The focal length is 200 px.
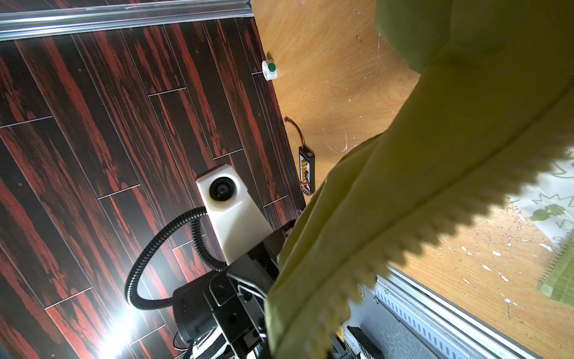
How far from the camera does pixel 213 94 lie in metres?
0.688

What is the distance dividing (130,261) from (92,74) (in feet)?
1.722

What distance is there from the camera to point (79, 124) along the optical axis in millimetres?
557

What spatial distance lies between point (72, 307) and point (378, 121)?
953mm

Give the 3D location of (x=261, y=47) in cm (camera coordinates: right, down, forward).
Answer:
(-11.5, -44.6, 73.5)

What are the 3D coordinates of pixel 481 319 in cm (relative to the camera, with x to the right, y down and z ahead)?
(28.8, 20.4, 30.7)

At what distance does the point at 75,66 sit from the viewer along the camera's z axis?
0.541m

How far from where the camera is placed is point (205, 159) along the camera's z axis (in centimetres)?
70.0

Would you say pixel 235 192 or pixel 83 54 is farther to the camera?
pixel 83 54

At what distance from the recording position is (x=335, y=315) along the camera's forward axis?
2.92 inches

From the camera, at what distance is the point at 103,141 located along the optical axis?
0.581m

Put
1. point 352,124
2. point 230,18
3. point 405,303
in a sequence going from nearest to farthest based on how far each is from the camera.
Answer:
point 352,124
point 405,303
point 230,18

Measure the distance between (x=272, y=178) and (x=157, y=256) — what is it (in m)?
0.464

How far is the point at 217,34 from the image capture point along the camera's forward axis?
67.2cm

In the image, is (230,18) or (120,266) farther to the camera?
(230,18)

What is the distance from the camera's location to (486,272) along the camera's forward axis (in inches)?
10.81

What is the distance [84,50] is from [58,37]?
5.1 centimetres
